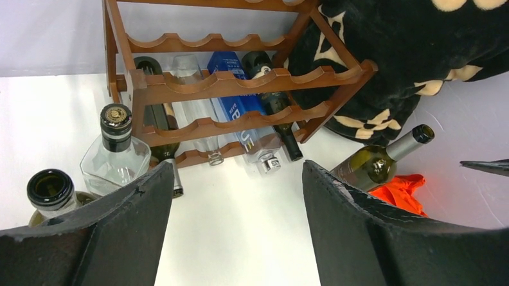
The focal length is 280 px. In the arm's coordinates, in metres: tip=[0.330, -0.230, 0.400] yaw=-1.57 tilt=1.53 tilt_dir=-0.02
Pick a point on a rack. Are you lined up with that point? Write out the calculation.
Rack: pixel (139, 90)
Spot straight below the gripper: (159, 281)
Offset right in the picture ≈ -0.075 m
Offset up in the picture ≈ 0.149 m
Picture right, in the arm's axes = (cos(yaw), sin(yaw)) = (cos(-1.57), sin(-1.57)) = (0.001, -1.000)
Picture up, in the arm's axes = (-sin(yaw), cos(yaw)) = (1.000, 0.001)
Move = offset right × picture right + offset up × picture up = -0.075 × (0.001, -1.000) + 0.149 × (1.000, 0.001) = (0.149, 0.075) m
New position = tip + move = (0.330, -0.230) + (0.149, 0.075) = (0.479, -0.155) m
Length of the move = √(0.149² + 0.075²) = 0.167 m
Lined up (within 0.02 m)? 0.167 ≥ 0.02, so no
